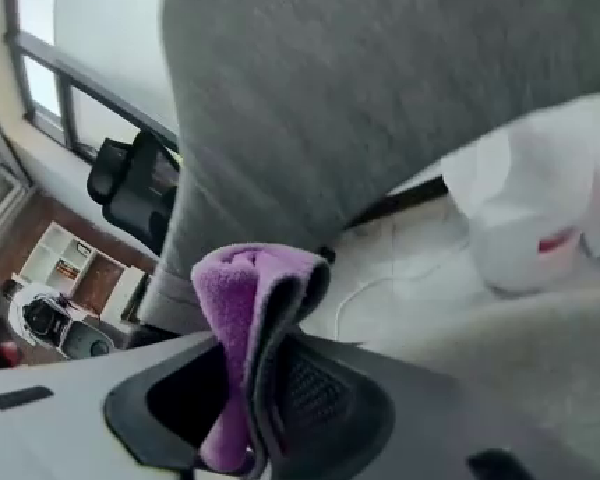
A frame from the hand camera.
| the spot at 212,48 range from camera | 101 mm |
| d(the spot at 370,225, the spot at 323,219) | 779 mm |
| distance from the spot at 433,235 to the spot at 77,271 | 3056 mm |
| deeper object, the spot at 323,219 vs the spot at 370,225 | the spot at 370,225 |
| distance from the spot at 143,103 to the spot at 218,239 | 1361 mm |
